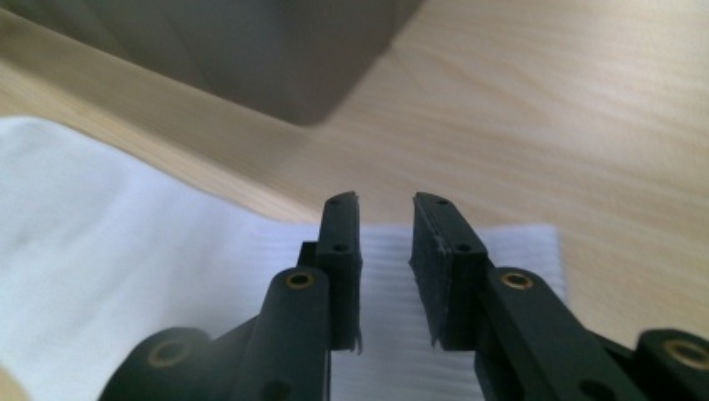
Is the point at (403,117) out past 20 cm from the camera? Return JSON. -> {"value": false}
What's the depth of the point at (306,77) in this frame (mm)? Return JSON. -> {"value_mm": 136}
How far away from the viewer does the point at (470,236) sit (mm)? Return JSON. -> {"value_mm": 78}
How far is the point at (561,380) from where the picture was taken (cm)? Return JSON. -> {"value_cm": 4.7}
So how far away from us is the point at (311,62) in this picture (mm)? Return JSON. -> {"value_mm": 131}
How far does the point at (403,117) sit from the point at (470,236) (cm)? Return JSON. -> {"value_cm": 9.2}
